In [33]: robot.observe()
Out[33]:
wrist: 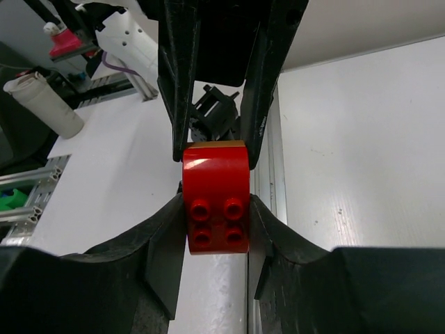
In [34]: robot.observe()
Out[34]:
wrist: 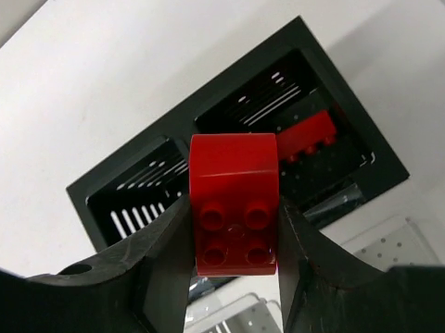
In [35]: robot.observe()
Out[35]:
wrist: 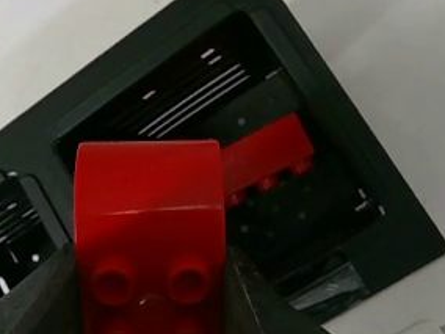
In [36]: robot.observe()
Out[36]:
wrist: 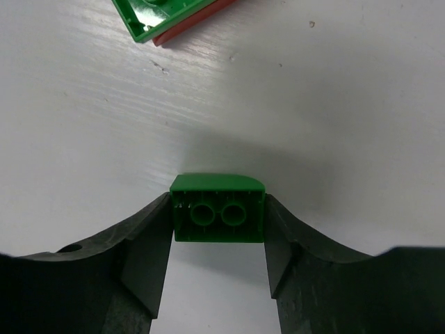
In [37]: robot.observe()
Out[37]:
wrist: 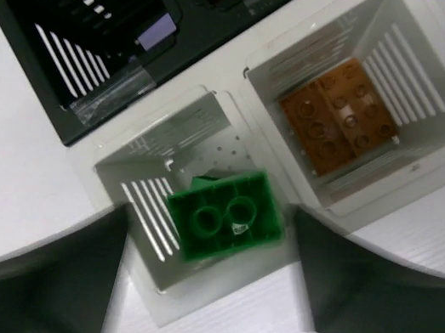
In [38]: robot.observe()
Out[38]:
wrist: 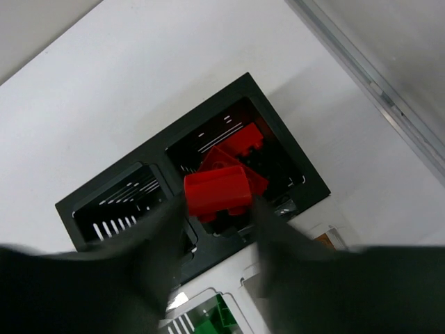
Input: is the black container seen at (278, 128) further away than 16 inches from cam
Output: no
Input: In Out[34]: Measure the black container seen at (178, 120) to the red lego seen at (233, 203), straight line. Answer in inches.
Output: About 4.1 inches.
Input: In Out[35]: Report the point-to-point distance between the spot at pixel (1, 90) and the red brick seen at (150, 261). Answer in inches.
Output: I get 9.7 inches.
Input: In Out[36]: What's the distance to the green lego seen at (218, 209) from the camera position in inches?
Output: About 5.4 inches.
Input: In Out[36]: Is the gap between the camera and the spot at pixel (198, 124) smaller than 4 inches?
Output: no
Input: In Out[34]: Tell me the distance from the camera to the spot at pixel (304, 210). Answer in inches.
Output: 7.7 inches from the camera.
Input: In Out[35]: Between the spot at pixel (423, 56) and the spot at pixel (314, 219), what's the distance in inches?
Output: Close to 3.7 inches.
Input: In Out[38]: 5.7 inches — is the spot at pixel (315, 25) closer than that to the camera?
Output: no
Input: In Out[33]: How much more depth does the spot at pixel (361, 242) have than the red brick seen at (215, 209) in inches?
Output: The spot at pixel (361, 242) sits 10.1 inches further back.
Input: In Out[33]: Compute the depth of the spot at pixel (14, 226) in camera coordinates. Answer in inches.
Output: It's 25.6 inches away.
